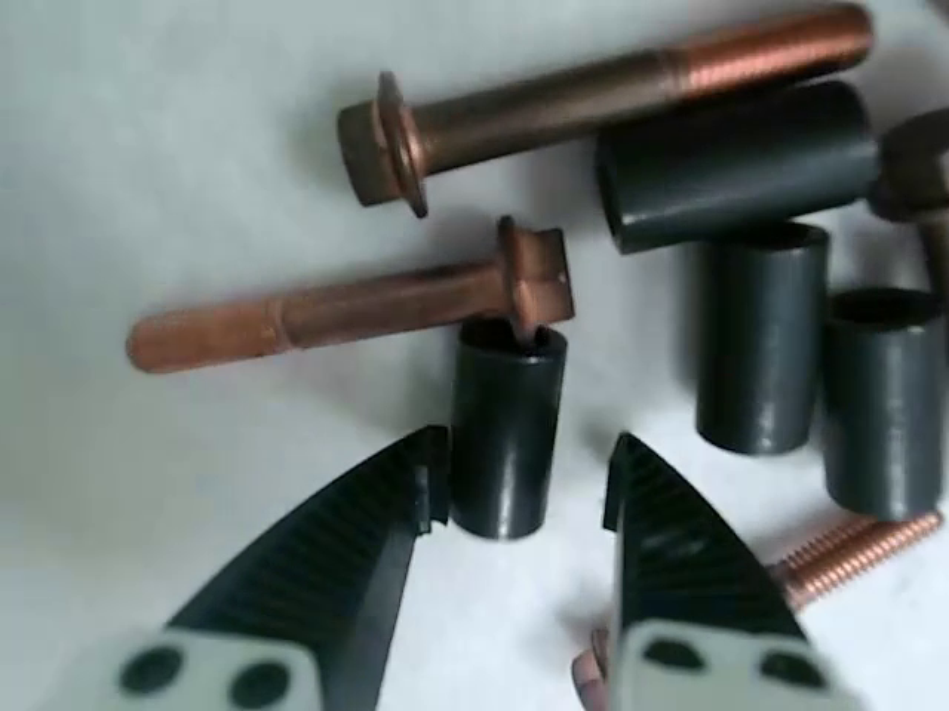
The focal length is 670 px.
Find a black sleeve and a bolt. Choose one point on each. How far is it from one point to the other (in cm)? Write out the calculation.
Black sleeve: pixel (507, 430), depth ~ 13.2 cm
Bolt: pixel (349, 314), depth ~ 13.6 cm
Offset in the image plane ~ 4.0 cm
Depth offset = 13.6 - 13.2 = 0.4 cm
Total distance = sqrt(offset in the image plane**2 + depth offset**2) = sqrt(4.0**2 + 0.4**2) = 4.0 cm
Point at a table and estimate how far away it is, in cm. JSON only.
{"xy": [180, 148], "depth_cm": 13.8}
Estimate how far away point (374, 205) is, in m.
0.128
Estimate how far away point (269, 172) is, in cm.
13.9
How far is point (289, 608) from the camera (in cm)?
8.8
